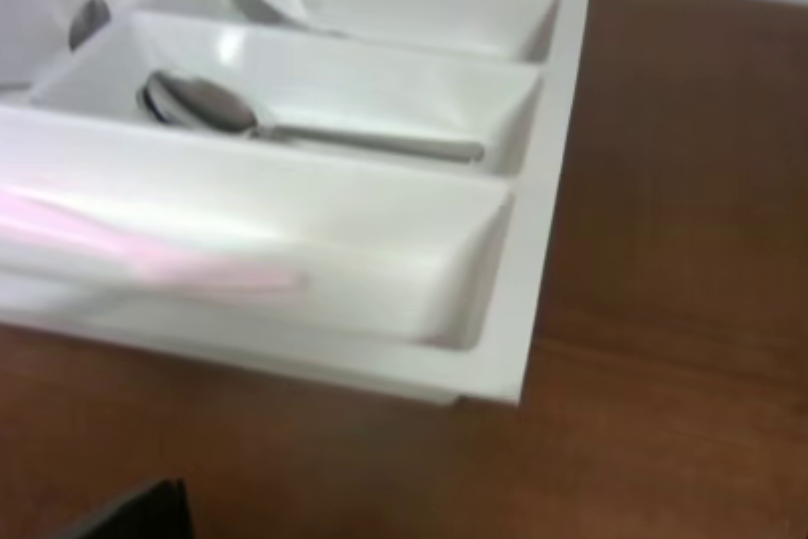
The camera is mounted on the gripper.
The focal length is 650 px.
The horizontal offset in the image from the tool tip to the shiny metal utensil at (248,0) is 17.2 centimeters left.
Aligning the claw with the spoon at (186,100) in the gripper frame takes 16.9 centimeters left and 1.2 centimeters up.
In the pointing direction, the distance still to close between the jaws and the shiny metal utensil at (248,0) is 41.1 centimeters.
To bring the jaws onto the shiny metal utensil at (248,0) vertically in the wrist view, the gripper should travel 5.9 centimeters up.
Judging by eye, the spoon at (186,100) is 35.0 centimeters from the camera.
